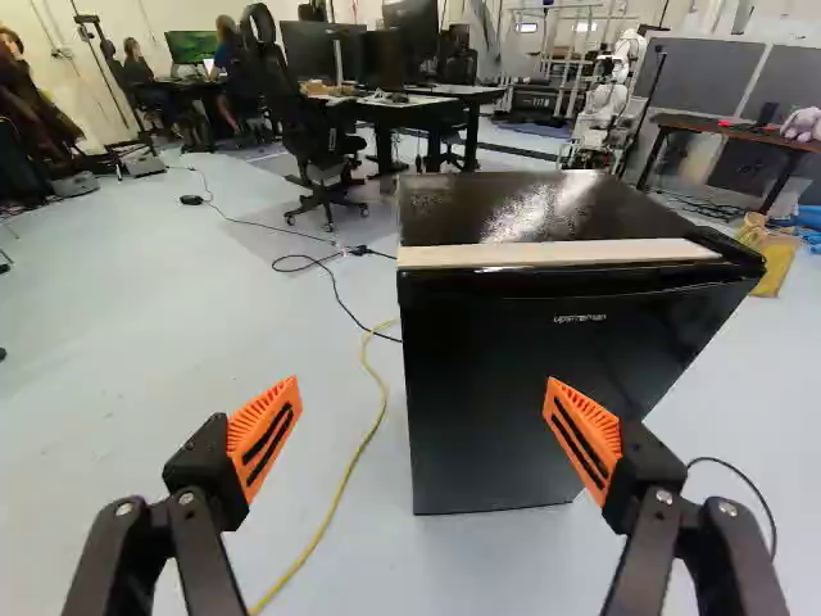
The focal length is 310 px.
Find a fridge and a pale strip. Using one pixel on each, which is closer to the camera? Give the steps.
Fridge: at (512, 399), depth ≈ 50.4 cm
Pale strip: at (552, 253), depth ≈ 39.3 cm
Comparison: 39.3 < 50.4
Closer: pale strip
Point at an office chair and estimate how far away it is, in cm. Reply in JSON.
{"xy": [316, 130], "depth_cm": 171.9}
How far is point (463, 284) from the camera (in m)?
0.363
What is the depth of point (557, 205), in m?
0.515
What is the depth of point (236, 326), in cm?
143.9
